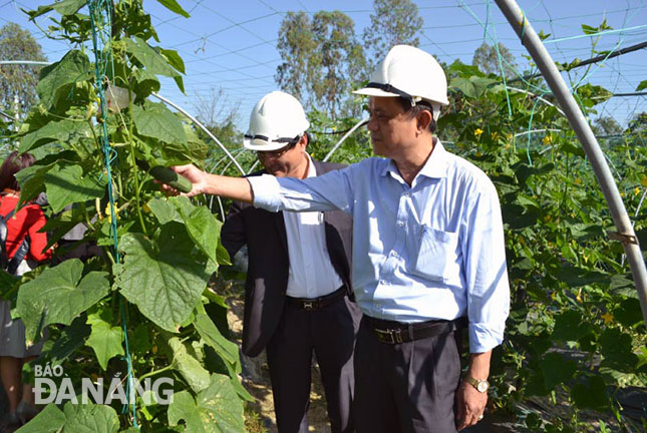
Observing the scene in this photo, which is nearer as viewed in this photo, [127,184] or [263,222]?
[127,184]

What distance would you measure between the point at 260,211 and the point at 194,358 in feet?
3.46

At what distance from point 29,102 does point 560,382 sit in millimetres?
7942

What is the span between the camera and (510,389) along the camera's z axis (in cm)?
318

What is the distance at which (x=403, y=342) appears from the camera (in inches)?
70.5

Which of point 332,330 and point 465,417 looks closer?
point 465,417

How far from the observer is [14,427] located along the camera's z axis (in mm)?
3160

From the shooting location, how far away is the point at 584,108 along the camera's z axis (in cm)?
258

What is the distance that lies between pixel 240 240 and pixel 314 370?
1897 millimetres

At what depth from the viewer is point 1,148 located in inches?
224

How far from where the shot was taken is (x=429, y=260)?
175 centimetres

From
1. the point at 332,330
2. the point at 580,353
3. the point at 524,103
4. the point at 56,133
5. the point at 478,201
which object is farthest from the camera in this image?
the point at 580,353

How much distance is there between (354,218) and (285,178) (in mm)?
284

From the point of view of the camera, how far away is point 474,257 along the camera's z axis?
172 centimetres

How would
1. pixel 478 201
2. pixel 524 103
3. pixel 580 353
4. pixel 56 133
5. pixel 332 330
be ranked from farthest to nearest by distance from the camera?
pixel 580 353 > pixel 524 103 > pixel 332 330 > pixel 478 201 > pixel 56 133

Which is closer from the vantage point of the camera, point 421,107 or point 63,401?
point 63,401

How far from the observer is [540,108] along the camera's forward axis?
2.77 m

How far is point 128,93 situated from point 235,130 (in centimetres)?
1335

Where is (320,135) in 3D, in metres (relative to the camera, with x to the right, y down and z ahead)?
(-0.03, -0.78, 5.62)

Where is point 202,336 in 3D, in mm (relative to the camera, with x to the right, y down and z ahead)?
(-313, 309, 1496)

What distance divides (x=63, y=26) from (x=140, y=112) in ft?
1.04

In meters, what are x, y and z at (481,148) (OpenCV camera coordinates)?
(0.81, -0.35, 2.97)

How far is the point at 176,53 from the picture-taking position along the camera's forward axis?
1593mm
